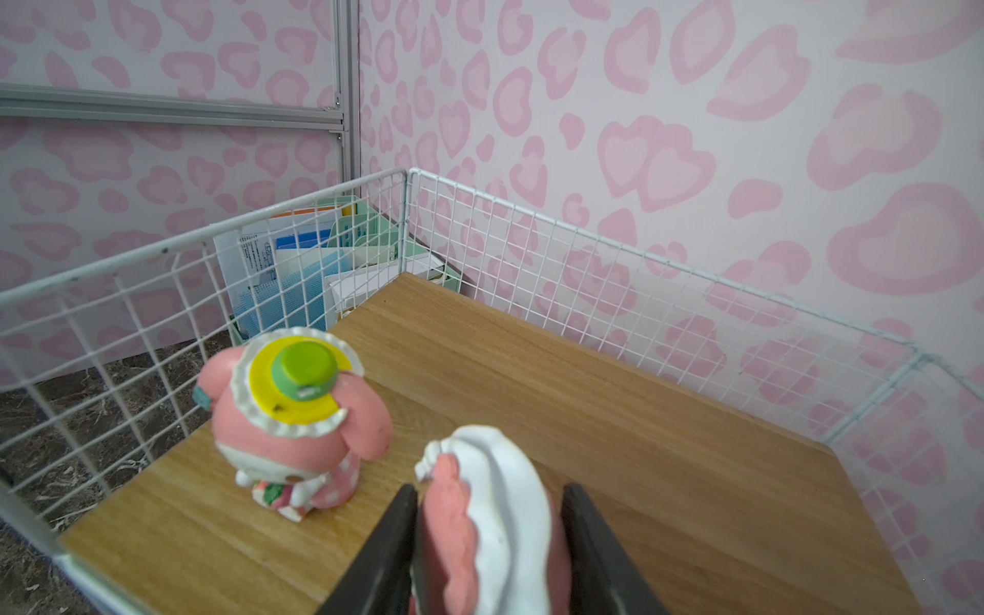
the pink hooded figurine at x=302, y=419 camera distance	90 mm.
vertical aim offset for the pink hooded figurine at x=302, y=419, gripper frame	Up 24 mm.
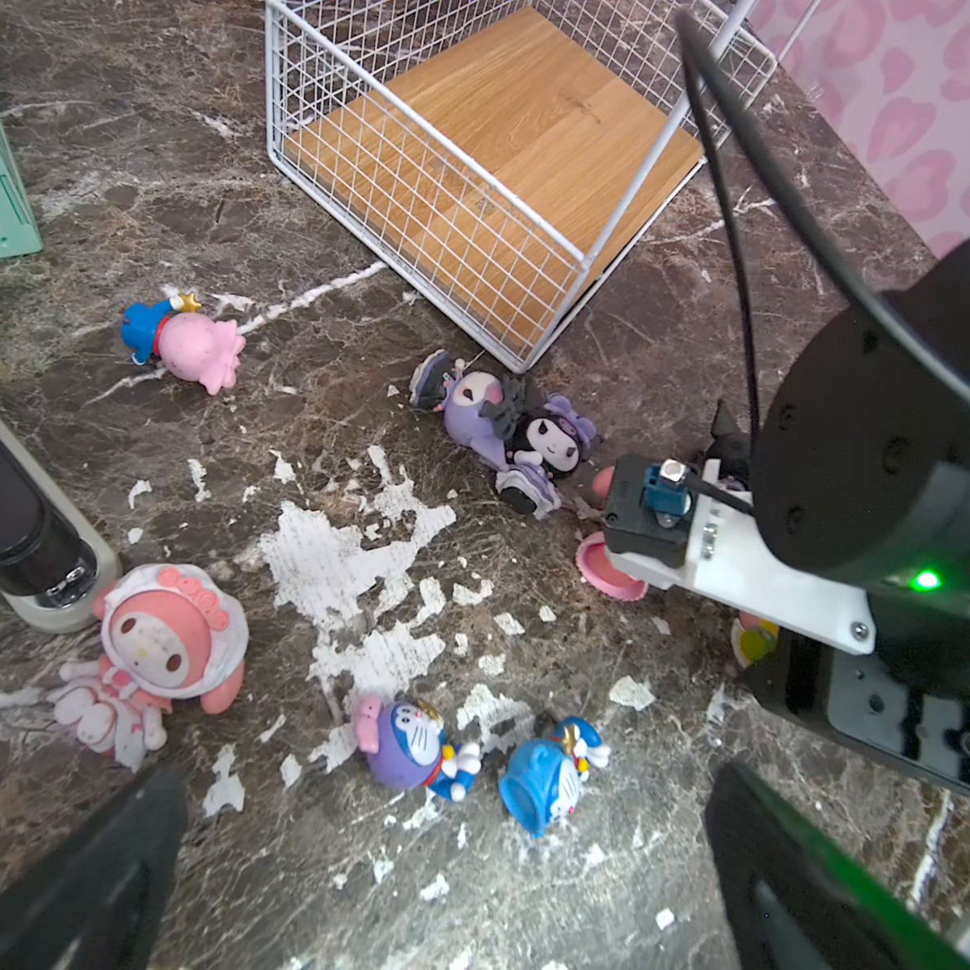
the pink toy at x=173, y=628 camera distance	186 mm.
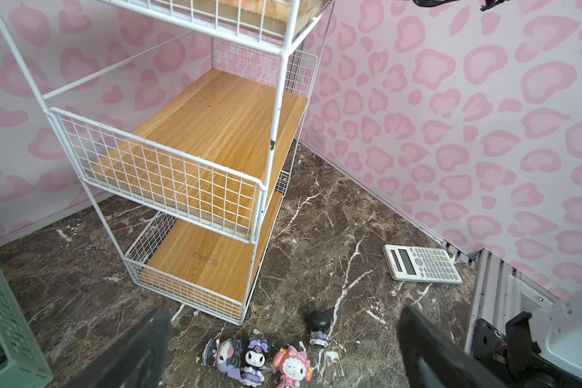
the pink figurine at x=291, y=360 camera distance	350 mm.
